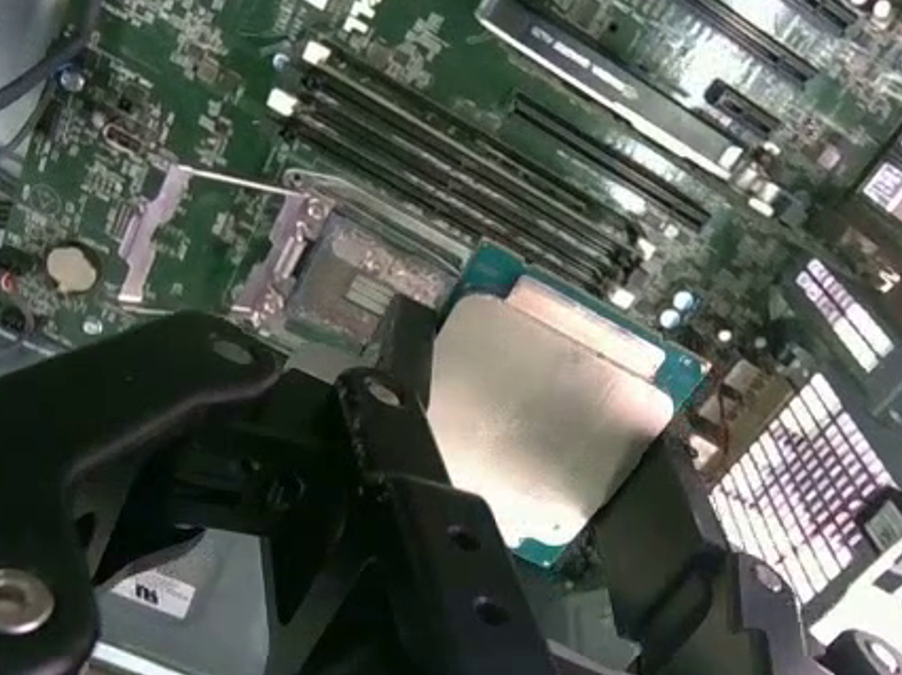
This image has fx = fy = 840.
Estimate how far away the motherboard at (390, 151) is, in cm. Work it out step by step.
Actual size ≈ 32.9 cm
Opposite edges: (30, 151), (877, 151)
Size in pixels = 877 - 30 = 847 px
Depth = focal length * actual size / size in pixels = 840 * 32.9 / 847 = 32.6 cm
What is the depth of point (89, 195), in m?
0.34
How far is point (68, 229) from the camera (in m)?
0.34
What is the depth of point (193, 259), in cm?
34.9
